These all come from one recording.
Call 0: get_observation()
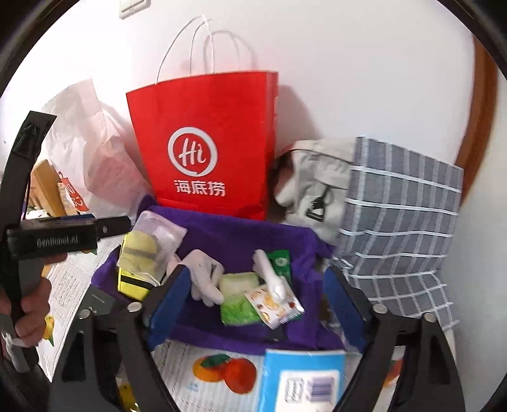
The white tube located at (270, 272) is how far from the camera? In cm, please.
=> 25.8
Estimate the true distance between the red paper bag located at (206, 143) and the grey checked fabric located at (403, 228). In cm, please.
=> 32.0
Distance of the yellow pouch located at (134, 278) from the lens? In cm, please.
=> 25.0
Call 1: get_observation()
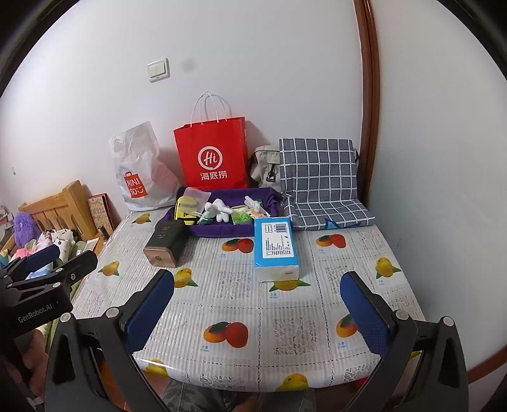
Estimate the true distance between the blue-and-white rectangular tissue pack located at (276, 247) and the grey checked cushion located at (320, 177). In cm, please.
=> 31.9
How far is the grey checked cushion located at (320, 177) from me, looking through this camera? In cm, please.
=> 60.3
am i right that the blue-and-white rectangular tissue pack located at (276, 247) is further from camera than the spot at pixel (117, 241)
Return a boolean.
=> False
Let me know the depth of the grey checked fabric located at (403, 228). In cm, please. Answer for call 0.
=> 23.6
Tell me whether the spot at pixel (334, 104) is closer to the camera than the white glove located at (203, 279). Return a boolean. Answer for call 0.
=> False
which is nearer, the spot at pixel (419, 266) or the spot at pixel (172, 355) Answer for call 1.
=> spot at pixel (172, 355)
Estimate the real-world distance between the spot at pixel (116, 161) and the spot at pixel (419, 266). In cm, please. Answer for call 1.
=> 105.4
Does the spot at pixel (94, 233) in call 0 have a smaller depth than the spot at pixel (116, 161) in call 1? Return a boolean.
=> True
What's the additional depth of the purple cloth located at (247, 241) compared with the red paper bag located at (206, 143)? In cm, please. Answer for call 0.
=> 7.8
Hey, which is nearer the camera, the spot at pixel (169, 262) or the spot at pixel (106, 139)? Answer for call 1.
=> spot at pixel (169, 262)
